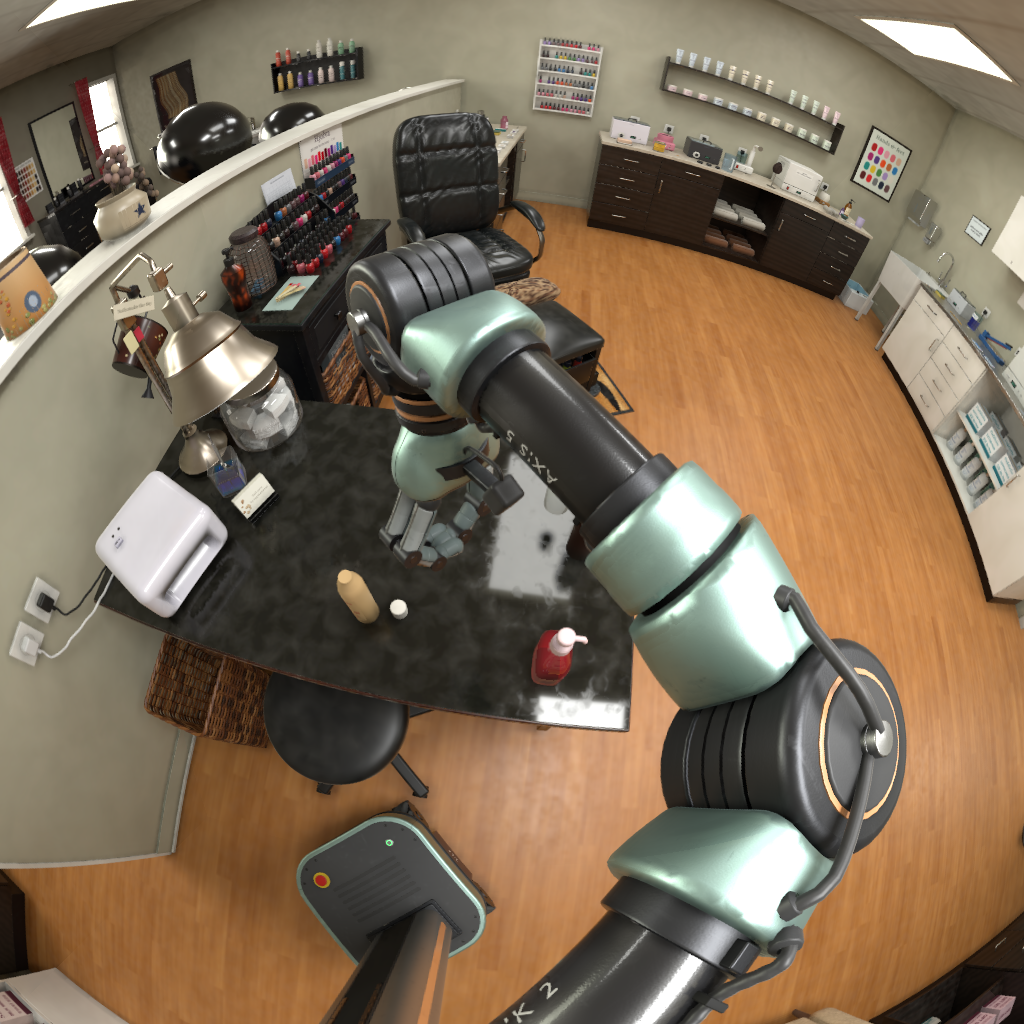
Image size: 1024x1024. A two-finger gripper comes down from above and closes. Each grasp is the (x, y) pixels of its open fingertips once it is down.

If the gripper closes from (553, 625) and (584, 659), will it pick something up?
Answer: Yes

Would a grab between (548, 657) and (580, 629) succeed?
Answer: Yes

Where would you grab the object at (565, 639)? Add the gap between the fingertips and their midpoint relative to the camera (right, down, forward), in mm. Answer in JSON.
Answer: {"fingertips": [[549, 626], [585, 659]], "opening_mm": 70, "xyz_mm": [77, 184, 611]}

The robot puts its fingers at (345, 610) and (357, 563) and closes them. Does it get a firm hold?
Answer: Yes

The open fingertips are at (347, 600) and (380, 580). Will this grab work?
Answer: No

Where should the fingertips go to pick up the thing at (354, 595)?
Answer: [[335, 598], [368, 577]]

